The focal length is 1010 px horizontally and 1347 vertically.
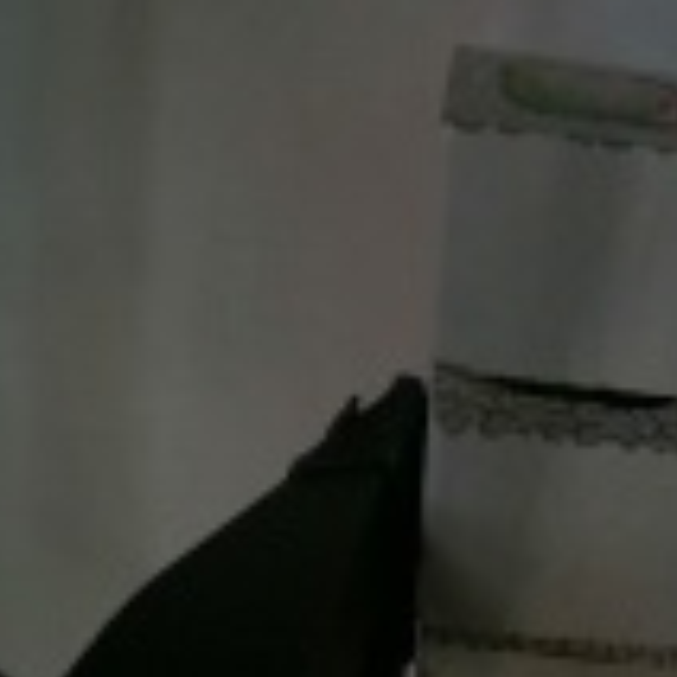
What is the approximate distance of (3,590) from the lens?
0.28 metres

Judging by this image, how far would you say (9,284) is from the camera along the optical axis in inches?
10.15

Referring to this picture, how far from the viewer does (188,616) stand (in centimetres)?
8.9

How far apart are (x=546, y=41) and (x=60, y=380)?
136 mm

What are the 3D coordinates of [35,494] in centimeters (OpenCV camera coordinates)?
(-7.4, 2.9, 26.8)

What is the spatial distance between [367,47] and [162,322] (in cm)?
7.1

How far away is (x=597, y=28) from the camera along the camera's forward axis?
0.586ft

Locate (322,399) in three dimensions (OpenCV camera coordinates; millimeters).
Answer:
(-3, 10, 222)

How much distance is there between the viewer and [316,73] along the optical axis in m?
0.21

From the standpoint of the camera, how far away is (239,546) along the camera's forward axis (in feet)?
0.33

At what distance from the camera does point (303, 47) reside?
208 millimetres

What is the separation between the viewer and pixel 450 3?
0.627 ft

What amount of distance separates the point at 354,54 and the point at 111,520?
10.9 cm

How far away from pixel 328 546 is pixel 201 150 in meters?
0.14

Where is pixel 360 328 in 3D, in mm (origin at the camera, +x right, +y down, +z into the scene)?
(5, -2, 214)

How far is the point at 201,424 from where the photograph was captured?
0.784 ft

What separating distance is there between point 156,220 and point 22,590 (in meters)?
0.09
